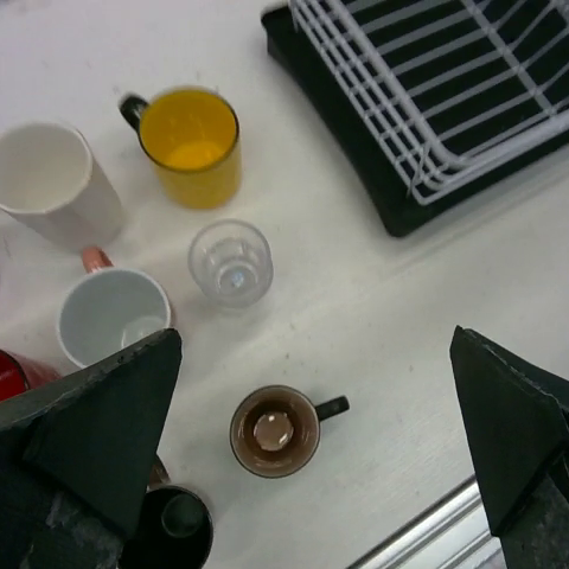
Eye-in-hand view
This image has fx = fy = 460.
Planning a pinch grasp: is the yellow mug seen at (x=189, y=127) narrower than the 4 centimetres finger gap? No.
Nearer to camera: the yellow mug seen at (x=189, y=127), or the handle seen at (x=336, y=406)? handle
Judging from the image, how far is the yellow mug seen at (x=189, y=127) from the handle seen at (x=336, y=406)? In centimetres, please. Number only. 30.0
